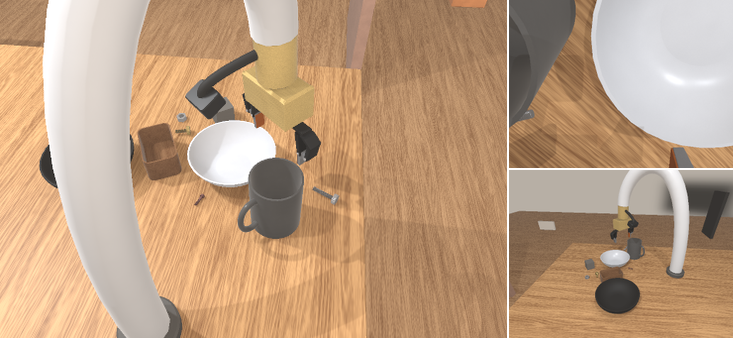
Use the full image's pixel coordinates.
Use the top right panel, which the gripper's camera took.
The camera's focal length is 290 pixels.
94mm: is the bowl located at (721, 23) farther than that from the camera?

Yep.

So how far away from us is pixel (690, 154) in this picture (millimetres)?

291

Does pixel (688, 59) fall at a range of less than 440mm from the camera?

Yep.

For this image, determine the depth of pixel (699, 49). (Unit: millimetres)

238

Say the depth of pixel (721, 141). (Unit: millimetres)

227

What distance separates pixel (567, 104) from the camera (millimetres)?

268

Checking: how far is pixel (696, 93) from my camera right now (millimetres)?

246

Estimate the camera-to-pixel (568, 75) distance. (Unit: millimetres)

255

